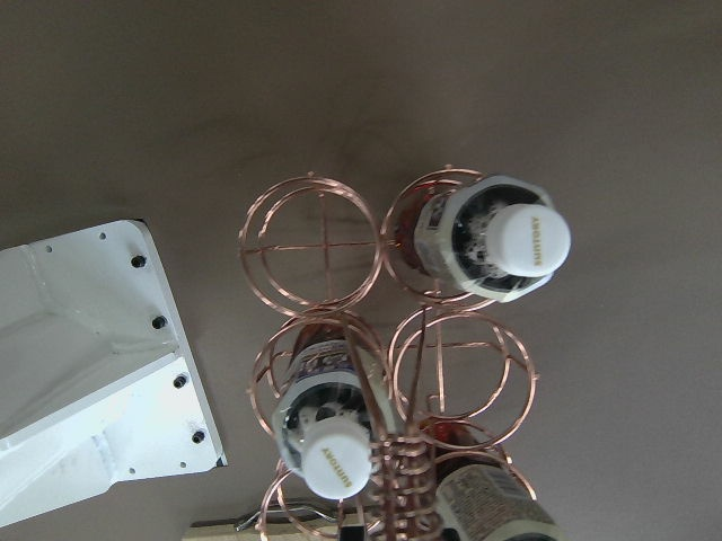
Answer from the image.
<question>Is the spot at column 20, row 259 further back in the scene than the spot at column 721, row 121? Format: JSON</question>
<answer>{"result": true}</answer>
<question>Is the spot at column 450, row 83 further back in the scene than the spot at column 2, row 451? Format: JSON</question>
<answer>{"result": true}</answer>
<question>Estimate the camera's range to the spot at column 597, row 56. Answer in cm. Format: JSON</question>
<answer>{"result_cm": 38.8}</answer>
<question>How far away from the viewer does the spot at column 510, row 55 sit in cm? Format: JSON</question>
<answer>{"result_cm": 39.7}</answer>
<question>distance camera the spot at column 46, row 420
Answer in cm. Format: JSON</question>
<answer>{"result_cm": 37.3}</answer>
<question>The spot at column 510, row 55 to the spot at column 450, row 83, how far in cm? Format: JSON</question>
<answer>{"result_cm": 4.8}</answer>
